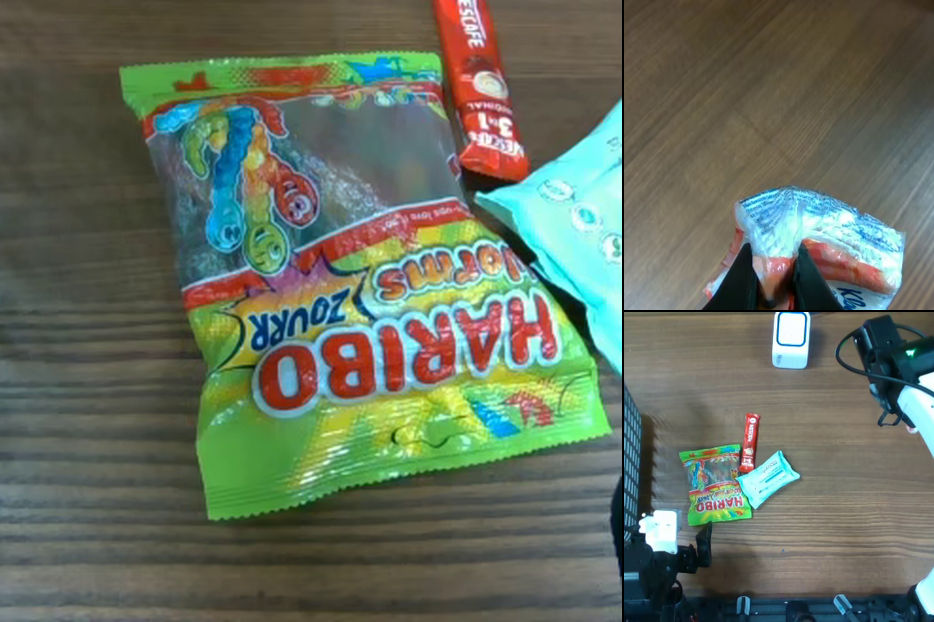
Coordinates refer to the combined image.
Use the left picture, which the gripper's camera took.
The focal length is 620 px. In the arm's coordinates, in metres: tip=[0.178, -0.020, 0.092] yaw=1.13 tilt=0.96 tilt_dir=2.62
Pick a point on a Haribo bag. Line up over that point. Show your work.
Haribo bag: at (358, 301)
Spot straight below the gripper: (262, 557)
Offset right in the image ≈ 0.027 m
Offset up in the image ≈ 0.075 m
Image right, in the arm's axes = (cos(yaw), sin(yaw)) = (cos(1.13), sin(1.13)) = (0.427, 0.904)
Image up, in the arm's axes = (-sin(yaw), cos(yaw)) = (-0.904, 0.427)
Move = offset right * image right + offset up * image up = 0.027 * (0.427, 0.904) + 0.075 * (-0.904, 0.427) = (-0.056, 0.056) m
Goal = tip + move = (0.178, -0.020) + (-0.056, 0.056) = (0.122, 0.036) m
Distance to move = sqrt((-0.056)^2 + 0.056^2) = 0.079 m
Already lined up (within 0.02 m)? 0.079 >= 0.02, so no
